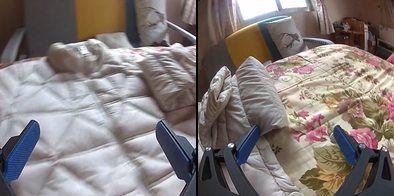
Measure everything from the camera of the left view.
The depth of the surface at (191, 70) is 264 mm.
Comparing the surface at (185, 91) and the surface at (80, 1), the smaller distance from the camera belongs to the surface at (185, 91).
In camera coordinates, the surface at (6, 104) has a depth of 221 mm.
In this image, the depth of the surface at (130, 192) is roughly 142 mm.
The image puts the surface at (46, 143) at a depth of 193 mm.
